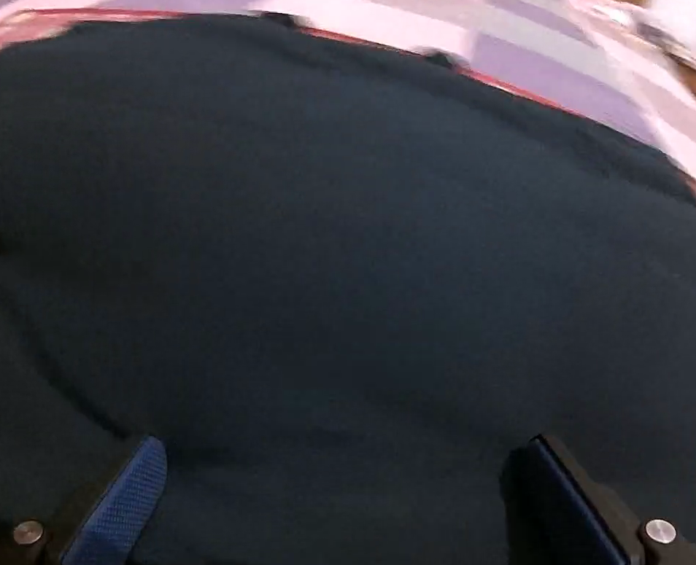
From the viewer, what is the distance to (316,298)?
0.134 m

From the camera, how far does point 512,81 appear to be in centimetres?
50.5

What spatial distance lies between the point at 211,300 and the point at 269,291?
1.8 centimetres

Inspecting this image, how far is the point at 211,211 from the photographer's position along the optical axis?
151mm

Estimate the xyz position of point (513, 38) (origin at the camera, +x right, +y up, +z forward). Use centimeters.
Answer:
(28.9, 43.6, 66.6)

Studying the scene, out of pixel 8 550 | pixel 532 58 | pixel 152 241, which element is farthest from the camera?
pixel 532 58

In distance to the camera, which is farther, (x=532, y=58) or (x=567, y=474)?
(x=532, y=58)

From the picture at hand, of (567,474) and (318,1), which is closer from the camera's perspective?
(567,474)

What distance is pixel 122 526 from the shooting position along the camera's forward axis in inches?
3.02

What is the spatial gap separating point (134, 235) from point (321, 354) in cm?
7.8

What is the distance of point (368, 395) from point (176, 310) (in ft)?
0.202

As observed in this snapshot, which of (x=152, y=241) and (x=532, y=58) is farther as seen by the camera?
(x=532, y=58)

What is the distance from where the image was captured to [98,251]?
0.447 feet

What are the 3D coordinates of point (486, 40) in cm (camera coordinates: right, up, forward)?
(22.0, 39.1, 61.6)

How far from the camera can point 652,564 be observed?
5.4cm

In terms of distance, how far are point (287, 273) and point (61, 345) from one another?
0.075 meters

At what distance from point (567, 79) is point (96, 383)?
70.6 centimetres

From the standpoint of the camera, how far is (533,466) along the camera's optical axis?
0.101 metres

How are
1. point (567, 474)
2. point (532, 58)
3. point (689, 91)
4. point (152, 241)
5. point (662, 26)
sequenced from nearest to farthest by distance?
point (567, 474)
point (152, 241)
point (532, 58)
point (689, 91)
point (662, 26)

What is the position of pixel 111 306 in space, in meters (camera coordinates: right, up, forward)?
(-0.073, -0.007, 0.125)

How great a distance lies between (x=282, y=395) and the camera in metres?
0.117

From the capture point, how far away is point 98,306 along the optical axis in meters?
0.124
